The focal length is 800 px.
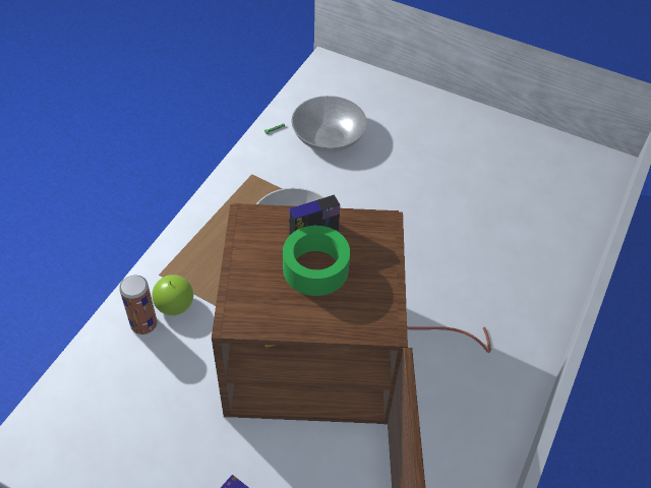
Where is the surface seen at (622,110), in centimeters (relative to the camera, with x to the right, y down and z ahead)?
(68.9, -31.1, 184.9)

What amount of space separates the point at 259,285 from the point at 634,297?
5.693ft

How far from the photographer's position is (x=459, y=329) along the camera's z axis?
1.592 metres

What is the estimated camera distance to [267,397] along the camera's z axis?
147.7cm

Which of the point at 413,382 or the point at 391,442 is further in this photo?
the point at 391,442

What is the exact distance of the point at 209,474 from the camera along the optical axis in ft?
4.585

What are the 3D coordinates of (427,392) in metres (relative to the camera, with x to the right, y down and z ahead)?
(0.194, 0.283, 1.509)

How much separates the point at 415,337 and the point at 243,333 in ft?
1.492

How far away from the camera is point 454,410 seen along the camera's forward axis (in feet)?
4.884

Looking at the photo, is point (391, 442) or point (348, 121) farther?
point (348, 121)

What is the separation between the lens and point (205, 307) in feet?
5.295

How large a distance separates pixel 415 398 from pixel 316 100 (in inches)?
37.63

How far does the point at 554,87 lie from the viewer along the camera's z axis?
1.891m

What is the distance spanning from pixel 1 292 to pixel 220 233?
1.176 m

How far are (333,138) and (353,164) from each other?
0.305 feet

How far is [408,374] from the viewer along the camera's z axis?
1.219 metres

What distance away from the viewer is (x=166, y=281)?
1561mm

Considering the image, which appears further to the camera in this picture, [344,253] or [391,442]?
[391,442]

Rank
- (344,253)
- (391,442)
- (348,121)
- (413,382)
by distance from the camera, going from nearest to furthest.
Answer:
(413,382) → (344,253) → (391,442) → (348,121)

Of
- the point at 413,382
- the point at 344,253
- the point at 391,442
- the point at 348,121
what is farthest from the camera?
the point at 348,121

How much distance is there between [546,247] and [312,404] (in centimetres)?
64.1

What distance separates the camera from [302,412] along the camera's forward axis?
4.791ft

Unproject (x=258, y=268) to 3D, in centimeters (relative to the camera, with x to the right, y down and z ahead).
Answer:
(-11.2, 4.2, 133.5)
